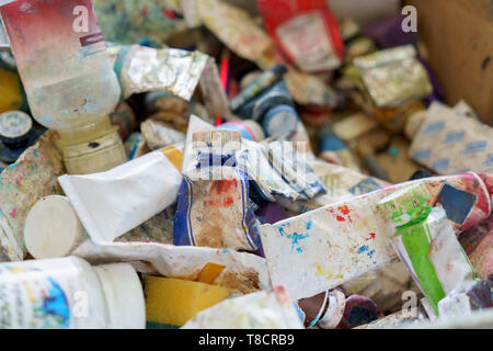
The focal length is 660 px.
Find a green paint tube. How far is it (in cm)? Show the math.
Position in the image: (426, 242)
Opposite edges: (400, 190), (450, 291)
Apparent span = √((450 - 400)² + (291 - 190)²) = 113 px
Real span ≈ 7.5 cm
Depth = focal length · real span / apparent span = 660 · 7.5 / 113 = 43.8 cm
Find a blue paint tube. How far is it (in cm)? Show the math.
Position in the image: (216, 196)
Opposite edges: (214, 131), (217, 247)
Apparent span = √((217 - 214)² + (247 - 131)²) = 116 px
Real span ≈ 7.9 cm
Depth = focal length · real span / apparent span = 660 · 7.9 / 116 = 44.9 cm
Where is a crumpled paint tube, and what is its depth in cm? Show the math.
Position in the image: (184, 262)
Opposite edges: (79, 247), (267, 275)
Apparent span = √((267 - 79)² + (275 - 247)²) = 190 px
Real span ≈ 12.4 cm
Depth = focal length · real span / apparent span = 660 · 12.4 / 190 = 43.1 cm
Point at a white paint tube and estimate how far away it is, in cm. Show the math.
Position in the image: (123, 195)
Opposite edges: (77, 212), (180, 173)
Apparent span = √((180 - 77)² + (212 - 173)²) = 110 px
Real span ≈ 7.5 cm
Depth = focal length · real span / apparent span = 660 · 7.5 / 110 = 45.0 cm
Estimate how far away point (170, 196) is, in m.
0.47
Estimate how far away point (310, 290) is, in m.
0.45
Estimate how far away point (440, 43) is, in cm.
67.1
